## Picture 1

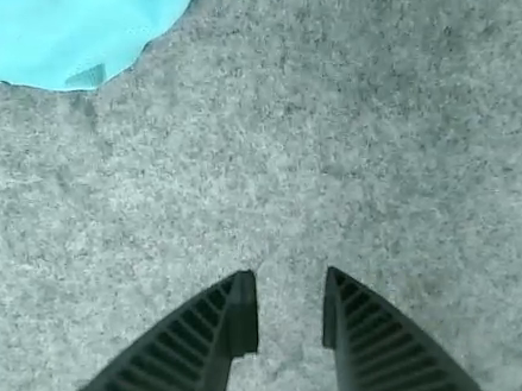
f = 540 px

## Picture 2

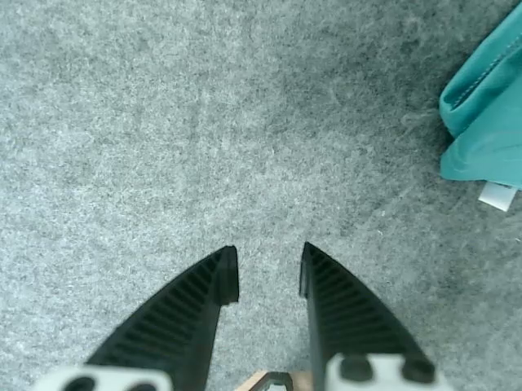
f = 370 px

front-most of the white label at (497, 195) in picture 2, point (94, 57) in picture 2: Point (94, 57) in picture 2.
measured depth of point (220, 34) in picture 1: 0.199 m.
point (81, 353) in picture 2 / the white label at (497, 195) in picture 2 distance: 0.258 m.
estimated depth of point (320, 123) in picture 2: 0.183 m.
